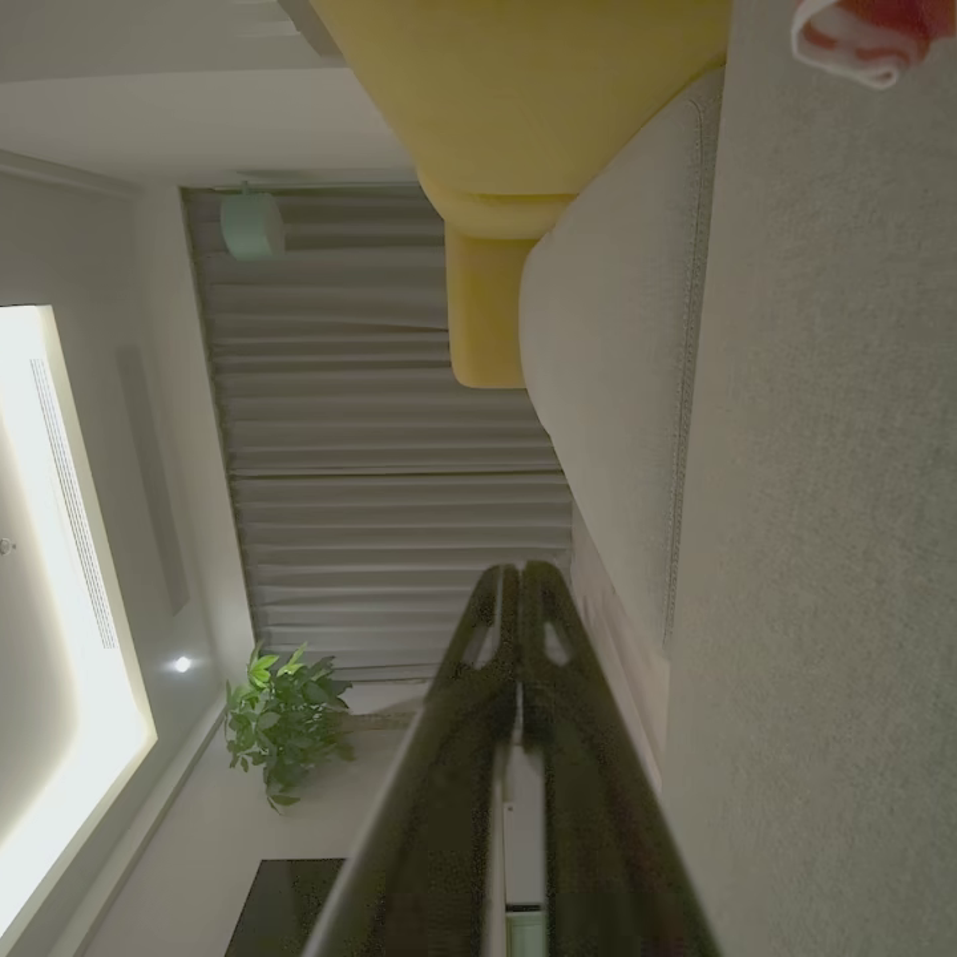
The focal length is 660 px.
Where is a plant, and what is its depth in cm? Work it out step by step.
Pixel: (285, 706)
Edge pixels: (231, 760), (338, 679)
Span in the image = sqrt((338 - 231)**2 + (760 - 679)**2) = 134 px
Physical span ~ 75.7 cm
Depth = focal length * physical span / span in the image = 660 * 75.7 / 134 = 372.9 cm
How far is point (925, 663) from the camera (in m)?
0.18
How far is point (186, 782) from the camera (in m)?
3.59
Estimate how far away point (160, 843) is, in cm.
319.7
